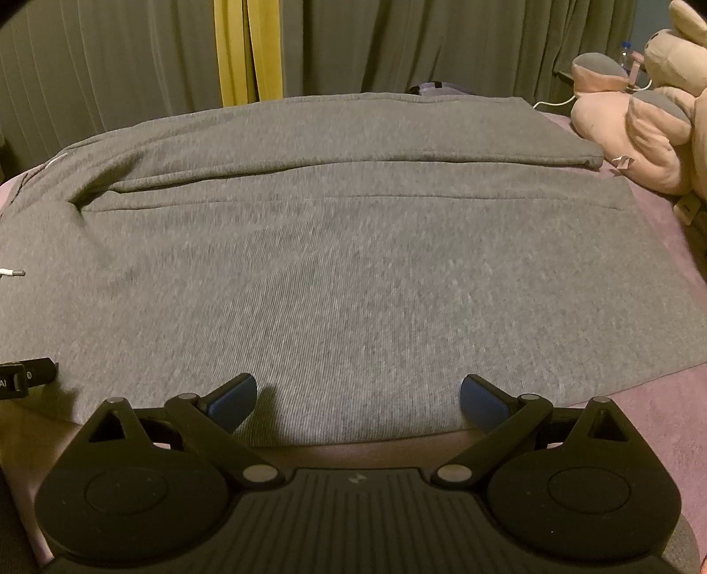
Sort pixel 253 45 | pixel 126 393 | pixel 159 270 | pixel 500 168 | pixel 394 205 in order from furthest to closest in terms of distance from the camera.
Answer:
pixel 253 45 → pixel 500 168 → pixel 394 205 → pixel 159 270 → pixel 126 393

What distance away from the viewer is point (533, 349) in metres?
0.198

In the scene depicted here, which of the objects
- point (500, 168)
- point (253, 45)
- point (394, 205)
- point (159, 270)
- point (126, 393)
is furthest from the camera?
point (253, 45)

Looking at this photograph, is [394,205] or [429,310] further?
[394,205]

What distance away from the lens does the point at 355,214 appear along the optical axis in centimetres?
26.6

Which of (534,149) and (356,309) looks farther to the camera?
(534,149)

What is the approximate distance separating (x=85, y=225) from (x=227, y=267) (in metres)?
0.209

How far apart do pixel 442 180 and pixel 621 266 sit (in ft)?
0.680

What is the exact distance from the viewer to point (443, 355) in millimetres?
196

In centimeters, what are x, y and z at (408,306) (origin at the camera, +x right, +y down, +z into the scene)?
(3.4, 0.4, 21.6)

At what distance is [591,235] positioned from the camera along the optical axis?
10.63 inches

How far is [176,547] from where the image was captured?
3.4 cm

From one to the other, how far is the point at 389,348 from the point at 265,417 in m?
0.084

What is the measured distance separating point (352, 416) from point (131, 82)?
4.384 ft

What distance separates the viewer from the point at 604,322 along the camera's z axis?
0.691ft

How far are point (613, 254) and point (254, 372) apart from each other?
0.342 metres

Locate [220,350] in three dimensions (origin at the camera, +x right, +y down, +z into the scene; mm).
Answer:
(-86, 32, 193)

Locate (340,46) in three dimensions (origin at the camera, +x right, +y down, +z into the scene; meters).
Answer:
(-0.056, -0.890, 0.894)

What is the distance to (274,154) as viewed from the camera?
321 millimetres

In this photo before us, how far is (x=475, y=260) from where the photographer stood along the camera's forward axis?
0.795 feet

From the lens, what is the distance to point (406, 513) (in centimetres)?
4.8

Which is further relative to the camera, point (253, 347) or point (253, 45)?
point (253, 45)

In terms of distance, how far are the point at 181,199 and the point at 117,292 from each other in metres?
0.115
